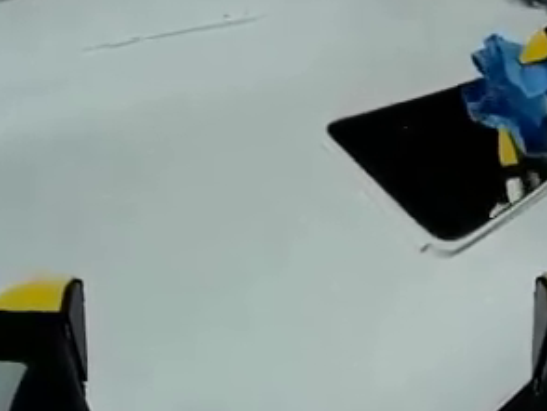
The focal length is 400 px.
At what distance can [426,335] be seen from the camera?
0.704 ft

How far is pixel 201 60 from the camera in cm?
50.0

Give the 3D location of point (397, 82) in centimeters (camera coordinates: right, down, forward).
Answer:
(14.4, -14.1, 42.7)

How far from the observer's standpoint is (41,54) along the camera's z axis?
1.867 feet

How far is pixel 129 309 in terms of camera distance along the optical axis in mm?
238

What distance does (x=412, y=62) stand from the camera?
1.534ft

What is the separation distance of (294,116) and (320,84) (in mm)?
74

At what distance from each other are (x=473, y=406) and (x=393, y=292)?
0.091 metres

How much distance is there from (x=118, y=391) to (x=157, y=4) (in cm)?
73.5

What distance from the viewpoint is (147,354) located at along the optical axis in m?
0.216

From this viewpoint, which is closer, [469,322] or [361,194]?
[469,322]

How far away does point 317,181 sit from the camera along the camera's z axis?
31.6 centimetres

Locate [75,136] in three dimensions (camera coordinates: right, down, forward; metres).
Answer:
(-0.212, -0.064, 0.378)

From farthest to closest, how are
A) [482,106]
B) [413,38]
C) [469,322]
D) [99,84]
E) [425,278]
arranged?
[413,38] → [99,84] → [482,106] → [425,278] → [469,322]

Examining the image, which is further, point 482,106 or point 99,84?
point 99,84

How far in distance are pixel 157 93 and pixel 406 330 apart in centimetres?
36.5

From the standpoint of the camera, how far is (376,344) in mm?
215

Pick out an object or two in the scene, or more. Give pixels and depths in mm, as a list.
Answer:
- tabletop [159, 166]: 339 mm
- blue microfibre cleaning cloth [512, 92]: 342 mm
